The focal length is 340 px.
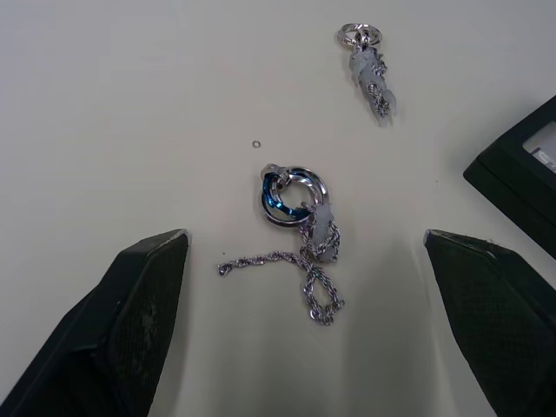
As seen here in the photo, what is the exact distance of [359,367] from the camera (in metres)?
0.095

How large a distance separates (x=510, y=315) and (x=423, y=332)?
4.0cm

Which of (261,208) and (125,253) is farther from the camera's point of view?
(261,208)

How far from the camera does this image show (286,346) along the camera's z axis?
0.318ft

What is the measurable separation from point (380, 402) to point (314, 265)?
0.041m

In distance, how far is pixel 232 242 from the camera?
110mm

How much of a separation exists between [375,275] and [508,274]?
0.146ft

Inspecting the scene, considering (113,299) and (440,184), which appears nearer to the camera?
(113,299)

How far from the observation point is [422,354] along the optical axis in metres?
0.098

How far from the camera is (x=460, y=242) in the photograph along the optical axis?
0.082 meters

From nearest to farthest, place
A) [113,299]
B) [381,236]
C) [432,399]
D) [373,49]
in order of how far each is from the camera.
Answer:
[113,299]
[432,399]
[381,236]
[373,49]

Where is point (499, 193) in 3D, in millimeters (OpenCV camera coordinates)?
(77, -5, 119)

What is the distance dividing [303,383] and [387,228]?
0.181 ft

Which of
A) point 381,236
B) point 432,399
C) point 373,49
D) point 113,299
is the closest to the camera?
point 113,299

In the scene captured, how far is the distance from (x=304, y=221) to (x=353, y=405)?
5.3 centimetres

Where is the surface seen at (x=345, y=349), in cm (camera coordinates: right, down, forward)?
(1.9, 4.1, 9.7)

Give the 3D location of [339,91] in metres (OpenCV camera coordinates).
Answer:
(0.025, -0.049, 0.145)

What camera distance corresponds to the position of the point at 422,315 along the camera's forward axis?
10.3cm

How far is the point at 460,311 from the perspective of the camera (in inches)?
3.22

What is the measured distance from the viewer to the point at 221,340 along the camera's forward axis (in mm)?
96

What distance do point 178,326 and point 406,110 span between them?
0.119m

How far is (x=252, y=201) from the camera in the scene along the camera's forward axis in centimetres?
11.7

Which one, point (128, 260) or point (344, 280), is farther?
point (344, 280)
